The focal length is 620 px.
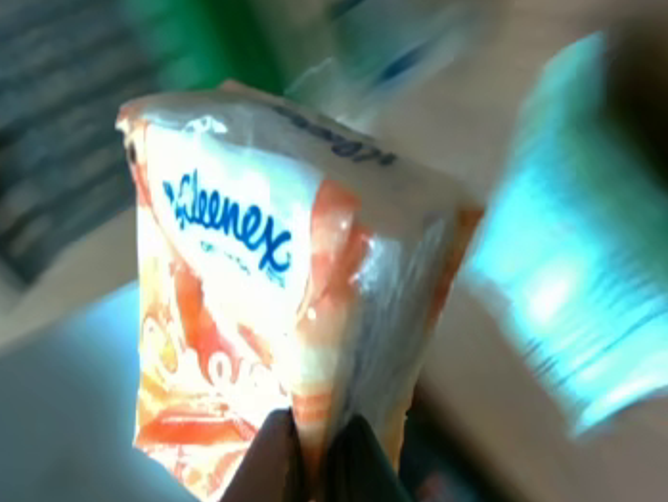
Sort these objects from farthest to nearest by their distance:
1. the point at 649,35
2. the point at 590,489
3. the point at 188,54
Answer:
the point at 590,489 → the point at 188,54 → the point at 649,35

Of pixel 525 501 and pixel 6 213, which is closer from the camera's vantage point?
pixel 525 501

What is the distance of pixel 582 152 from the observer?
14.6 cm

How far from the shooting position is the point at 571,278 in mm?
173

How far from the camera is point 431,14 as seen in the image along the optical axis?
165mm

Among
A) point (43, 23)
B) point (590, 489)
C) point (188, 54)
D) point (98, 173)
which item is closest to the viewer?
point (188, 54)

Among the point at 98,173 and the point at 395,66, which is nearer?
the point at 395,66

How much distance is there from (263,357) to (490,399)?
0.309m

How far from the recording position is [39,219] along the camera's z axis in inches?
21.61

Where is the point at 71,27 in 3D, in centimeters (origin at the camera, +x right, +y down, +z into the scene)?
(-22.7, -19.3, 52.2)

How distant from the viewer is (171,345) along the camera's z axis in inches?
4.47

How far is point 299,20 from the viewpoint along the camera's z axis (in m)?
0.153

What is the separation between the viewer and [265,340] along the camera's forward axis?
9.5 centimetres

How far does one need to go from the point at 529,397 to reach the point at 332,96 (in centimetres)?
21.3

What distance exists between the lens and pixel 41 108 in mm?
528

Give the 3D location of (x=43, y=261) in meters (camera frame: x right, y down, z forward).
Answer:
(-0.265, 0.009, 0.560)

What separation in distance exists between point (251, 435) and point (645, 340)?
102 mm

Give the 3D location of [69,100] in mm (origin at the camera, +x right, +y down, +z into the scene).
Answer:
(-233, -133, 536)

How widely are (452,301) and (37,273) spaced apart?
1.290ft

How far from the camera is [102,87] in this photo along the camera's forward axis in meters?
0.544

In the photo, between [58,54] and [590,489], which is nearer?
[590,489]

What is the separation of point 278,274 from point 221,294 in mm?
14
